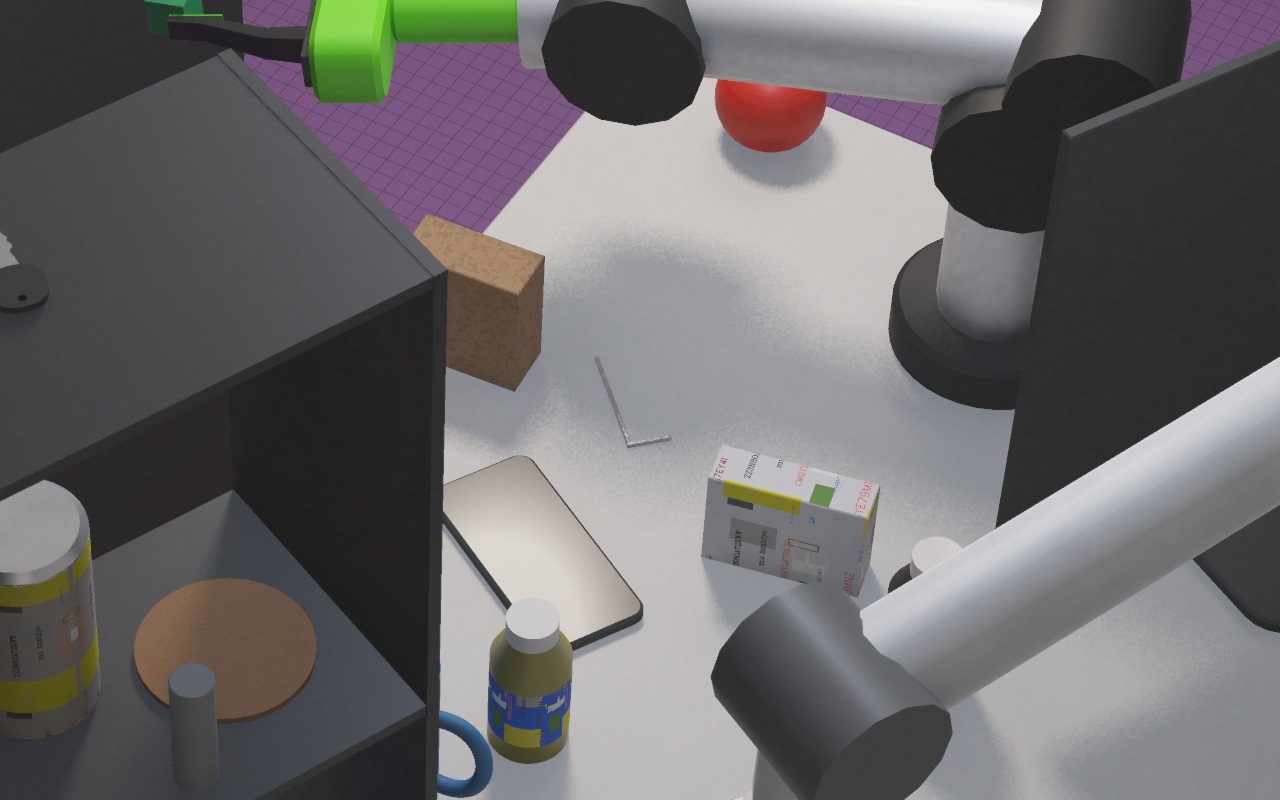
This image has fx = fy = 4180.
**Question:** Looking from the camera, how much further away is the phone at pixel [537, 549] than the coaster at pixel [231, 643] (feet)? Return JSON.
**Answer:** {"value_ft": 1.5}

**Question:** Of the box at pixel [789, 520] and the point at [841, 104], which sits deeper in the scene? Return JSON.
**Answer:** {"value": "point at [841, 104]"}

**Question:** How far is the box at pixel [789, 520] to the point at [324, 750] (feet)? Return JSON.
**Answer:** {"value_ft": 1.7}

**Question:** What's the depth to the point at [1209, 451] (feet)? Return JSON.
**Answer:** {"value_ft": 6.7}

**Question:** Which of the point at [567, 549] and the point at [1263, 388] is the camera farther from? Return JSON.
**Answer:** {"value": "point at [567, 549]"}

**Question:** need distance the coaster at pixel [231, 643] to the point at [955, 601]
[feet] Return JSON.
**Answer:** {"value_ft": 1.2}

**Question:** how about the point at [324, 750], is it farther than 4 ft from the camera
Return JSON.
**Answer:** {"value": true}

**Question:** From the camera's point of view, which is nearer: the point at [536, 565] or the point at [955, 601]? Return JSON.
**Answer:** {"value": "point at [955, 601]"}

